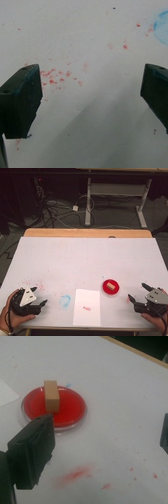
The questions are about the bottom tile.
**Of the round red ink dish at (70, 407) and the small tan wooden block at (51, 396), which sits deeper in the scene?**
round red ink dish

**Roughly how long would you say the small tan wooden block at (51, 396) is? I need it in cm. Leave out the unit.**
3.9

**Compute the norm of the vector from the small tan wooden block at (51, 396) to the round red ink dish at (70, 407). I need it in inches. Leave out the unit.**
1.4

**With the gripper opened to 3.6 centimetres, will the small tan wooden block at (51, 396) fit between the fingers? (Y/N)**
Y

